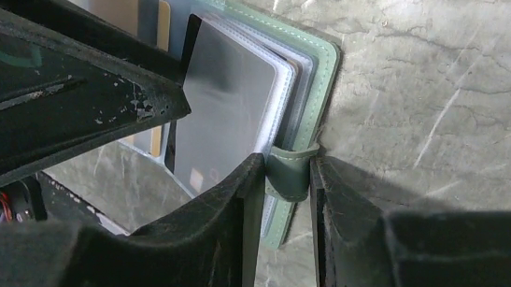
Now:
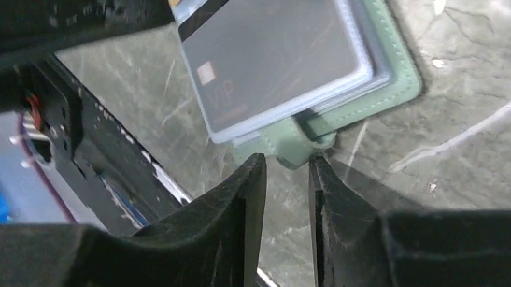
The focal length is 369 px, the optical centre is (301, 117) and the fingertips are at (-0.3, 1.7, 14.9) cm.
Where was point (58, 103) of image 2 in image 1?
[21, 192]
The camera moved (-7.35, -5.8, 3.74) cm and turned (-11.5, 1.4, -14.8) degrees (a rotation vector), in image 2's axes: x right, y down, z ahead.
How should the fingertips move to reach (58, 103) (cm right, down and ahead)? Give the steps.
Same point in image 1: (21, 192)
Lens distortion: small
Without the rotation = (21, 192) rotated by (11.5, -1.4, 14.8) degrees = (6, 42)
Shift in y = 42 - 103 = -61 px
Pixels from centre = 42 - 117 = -75 px
Depth = (focal length * move down - pixels from centre * move ahead) / shift = (369 * (-5.8) - (-75) * 3.74) / (-61) = (-2140.2 - (-280.5)) / (-61) = -1859.7 / (-61) = 30.5 cm
Right of the camera ≈ -20.4 cm
Down from the camera ≈ -1.2 cm
From the fingertips = (right, down, depth) - fingertips = (-20.4, -1.2, 30.5) - (-0.3, 1.7, 14.9) = (-20.1, -2.9, 15.6) cm
Between the fingers? no
